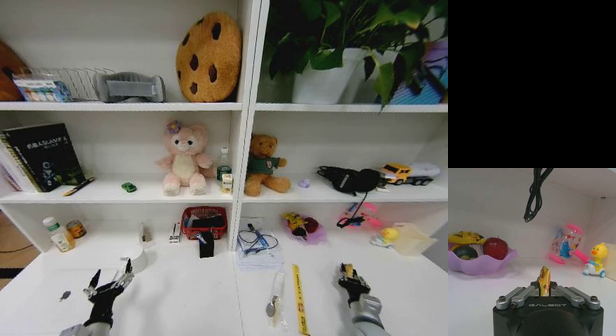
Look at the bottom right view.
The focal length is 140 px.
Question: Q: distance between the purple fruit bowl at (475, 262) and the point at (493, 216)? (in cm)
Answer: 25.8 cm

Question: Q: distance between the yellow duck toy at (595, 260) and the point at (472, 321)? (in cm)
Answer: 47.8 cm

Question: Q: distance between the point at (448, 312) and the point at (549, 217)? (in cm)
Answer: 52.4 cm

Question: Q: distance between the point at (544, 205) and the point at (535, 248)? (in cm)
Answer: 19.5 cm

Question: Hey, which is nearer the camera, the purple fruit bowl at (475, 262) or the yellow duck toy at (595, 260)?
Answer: The purple fruit bowl

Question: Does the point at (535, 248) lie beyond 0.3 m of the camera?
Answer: Yes

